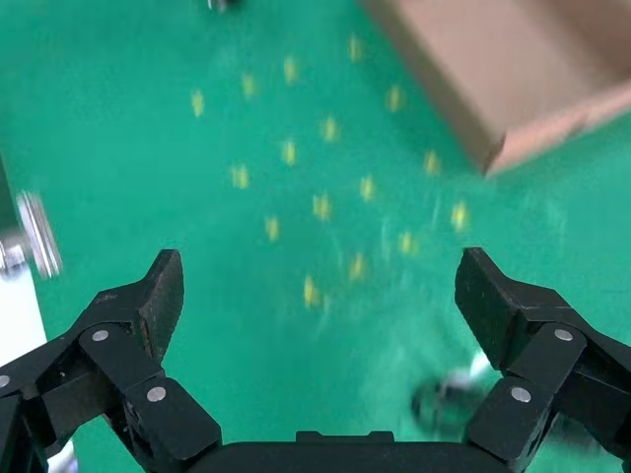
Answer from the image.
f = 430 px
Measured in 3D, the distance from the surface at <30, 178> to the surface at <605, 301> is 45 centimetres.
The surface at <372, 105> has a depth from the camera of 38 centimetres.
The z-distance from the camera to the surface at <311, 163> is 35 centimetres.
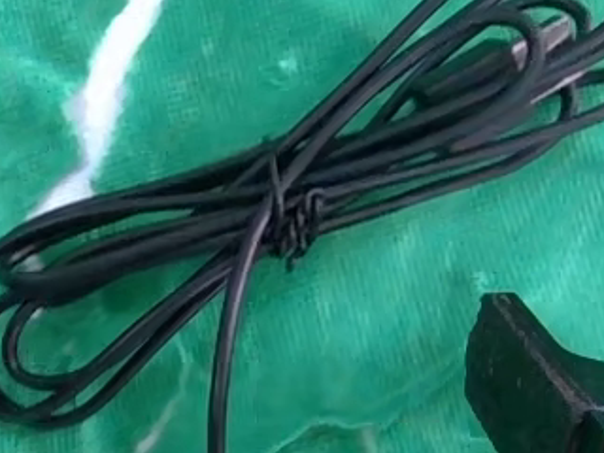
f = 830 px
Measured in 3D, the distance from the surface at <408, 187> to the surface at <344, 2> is 4 centimetres.
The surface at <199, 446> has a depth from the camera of 16 centimetres.
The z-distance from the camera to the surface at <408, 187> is 16 centimetres.
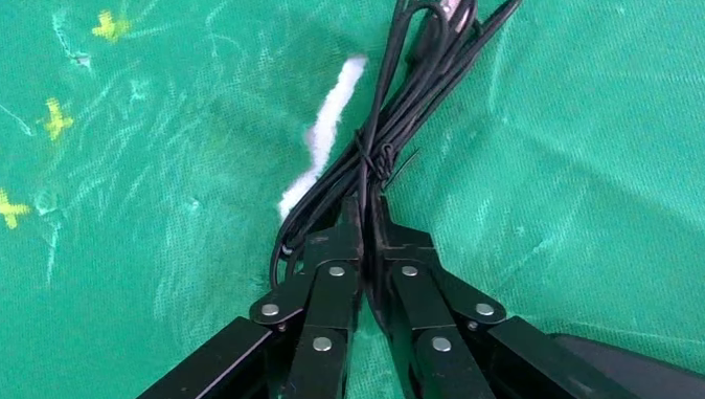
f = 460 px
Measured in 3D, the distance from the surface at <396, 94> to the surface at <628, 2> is 9 centimetres.
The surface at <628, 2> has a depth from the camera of 16 centimetres.
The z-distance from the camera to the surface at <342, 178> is 16 centimetres.
